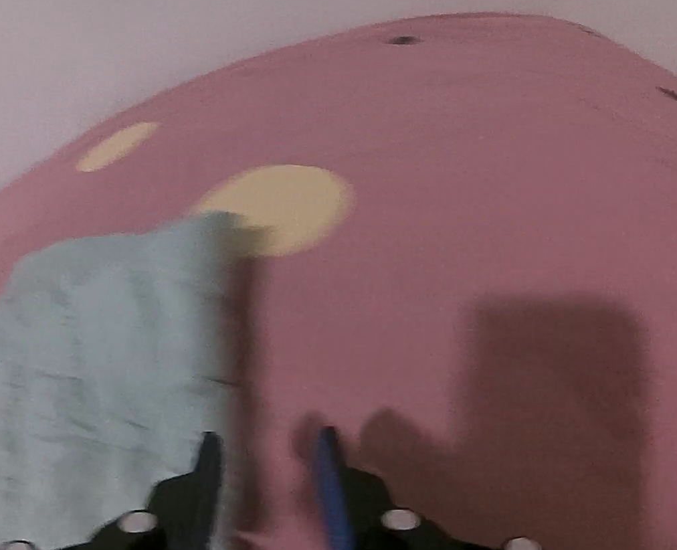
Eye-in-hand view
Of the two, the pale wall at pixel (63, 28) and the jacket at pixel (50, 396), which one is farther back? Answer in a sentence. The more distant is the pale wall.
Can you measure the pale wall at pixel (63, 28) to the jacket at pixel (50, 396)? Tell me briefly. Just about 589 millimeters.
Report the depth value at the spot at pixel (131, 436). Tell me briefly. About 161 millimeters from the camera.
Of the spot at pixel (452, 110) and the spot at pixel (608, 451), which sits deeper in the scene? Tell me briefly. The spot at pixel (452, 110).
